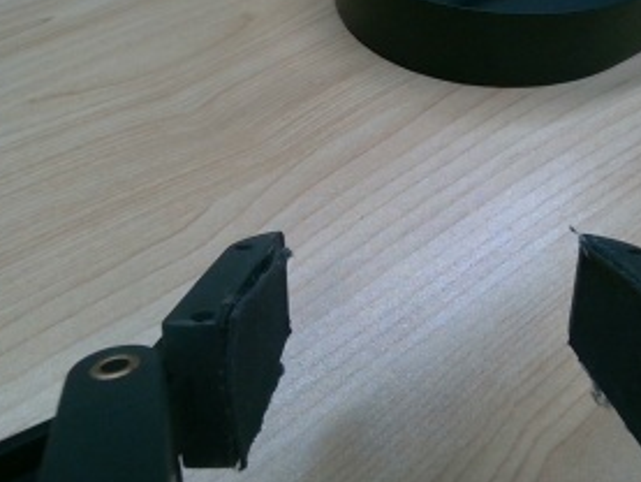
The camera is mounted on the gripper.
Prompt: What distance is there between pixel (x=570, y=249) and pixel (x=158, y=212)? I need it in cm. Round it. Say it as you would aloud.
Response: thirteen centimetres

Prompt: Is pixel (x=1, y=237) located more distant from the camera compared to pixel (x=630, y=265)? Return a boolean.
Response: true

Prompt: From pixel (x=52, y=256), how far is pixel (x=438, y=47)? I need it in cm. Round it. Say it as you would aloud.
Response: fifteen centimetres

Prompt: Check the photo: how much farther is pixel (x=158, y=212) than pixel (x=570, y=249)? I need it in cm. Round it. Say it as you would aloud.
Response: three centimetres

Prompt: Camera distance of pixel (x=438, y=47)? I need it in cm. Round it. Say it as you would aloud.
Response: eighteen centimetres

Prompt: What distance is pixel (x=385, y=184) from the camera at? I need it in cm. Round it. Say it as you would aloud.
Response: seventeen centimetres

